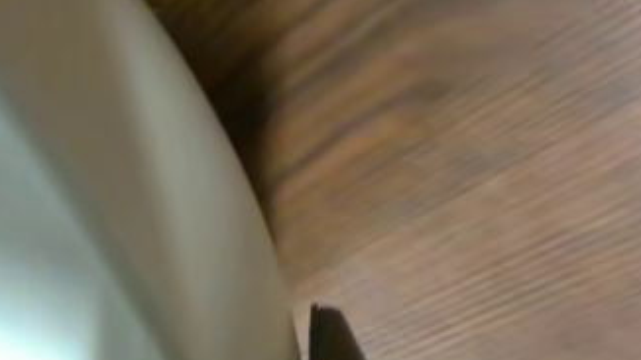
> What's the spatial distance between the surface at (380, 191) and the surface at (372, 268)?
0.016 meters.
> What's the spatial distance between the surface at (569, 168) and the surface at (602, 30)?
0.021 meters.
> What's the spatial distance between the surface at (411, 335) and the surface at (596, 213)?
0.039 meters.
